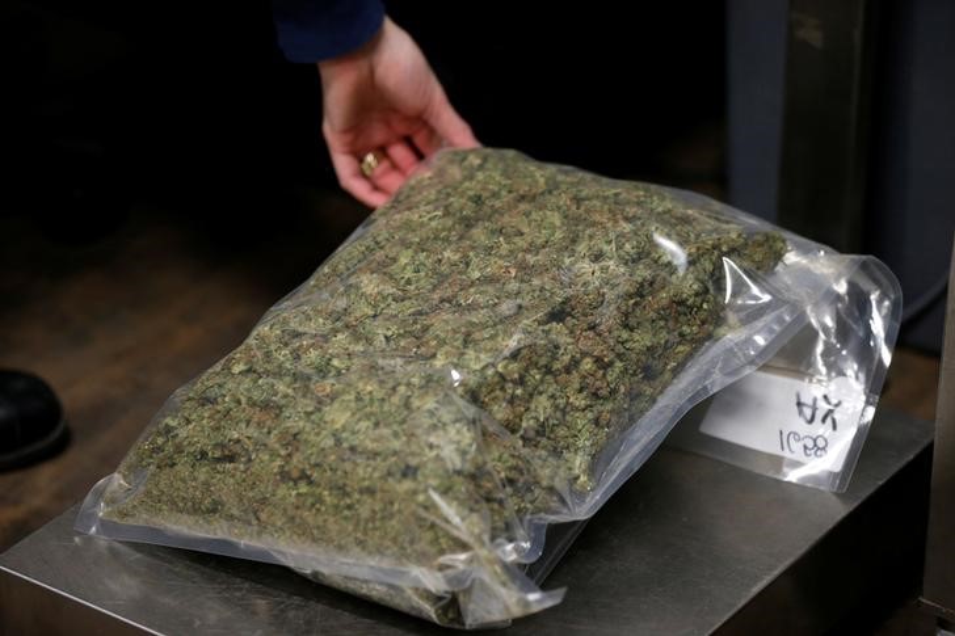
Operator: how long is the large bag of dried marijuana at pixel (471, 379)
(in metres) Return JSON.
Robot: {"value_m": 0.55}
Operator: Estimate the true distance between the white label at pixel (789, 417) and the large bag of dried marijuana at pixel (471, 379). (in metres) Return JSON.
Robot: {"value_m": 0.28}
